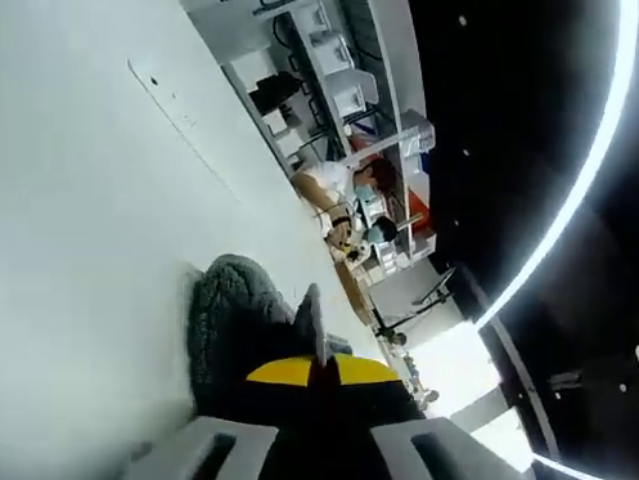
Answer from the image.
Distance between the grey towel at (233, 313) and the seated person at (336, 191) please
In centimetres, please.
Somewhere around 157.6 cm.
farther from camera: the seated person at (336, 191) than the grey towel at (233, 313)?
yep
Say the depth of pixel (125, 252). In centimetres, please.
10.1 cm.
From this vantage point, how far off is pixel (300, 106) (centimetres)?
The depth is 291.5 cm.
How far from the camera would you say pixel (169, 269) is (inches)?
About 5.1 in.
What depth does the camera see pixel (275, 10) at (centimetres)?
140.8 cm, roughly.
